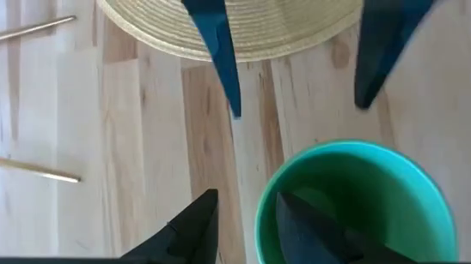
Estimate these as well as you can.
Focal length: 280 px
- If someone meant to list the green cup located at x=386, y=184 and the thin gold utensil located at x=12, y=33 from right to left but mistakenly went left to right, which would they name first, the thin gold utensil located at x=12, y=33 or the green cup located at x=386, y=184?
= the thin gold utensil
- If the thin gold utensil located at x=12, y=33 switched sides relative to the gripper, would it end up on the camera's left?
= no
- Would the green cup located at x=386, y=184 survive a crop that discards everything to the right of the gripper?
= no
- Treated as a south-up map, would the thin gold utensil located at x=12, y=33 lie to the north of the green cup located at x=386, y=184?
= no
